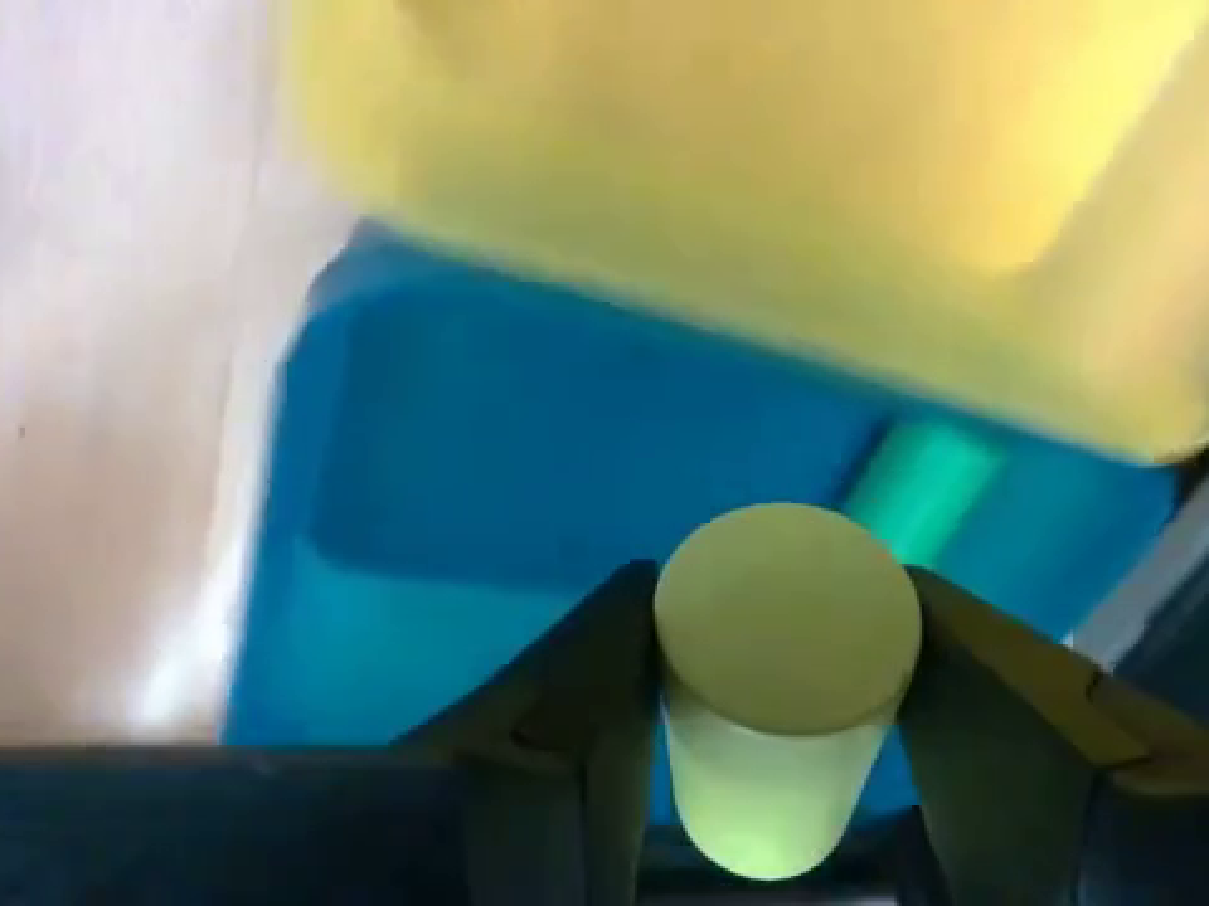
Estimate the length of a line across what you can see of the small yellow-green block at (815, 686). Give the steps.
Actual size ≈ 2.7 cm
Opposite edges: (665, 702), (910, 677)
Size in pixels = √((910 - 665)² + (702 - 677)²) = 246 px
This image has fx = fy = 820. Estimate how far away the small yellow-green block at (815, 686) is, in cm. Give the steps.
Distance = focal length · actual size / size in pixels = 820 · 2.7 / 246 = 9.0 cm
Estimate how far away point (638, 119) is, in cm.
16.7
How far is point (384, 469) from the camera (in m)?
0.200
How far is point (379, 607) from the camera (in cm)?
22.5
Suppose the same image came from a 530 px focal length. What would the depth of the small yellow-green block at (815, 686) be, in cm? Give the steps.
Distance = focal length · actual size / size in pixels = 530 · 2.7 / 246 = 5.8 cm
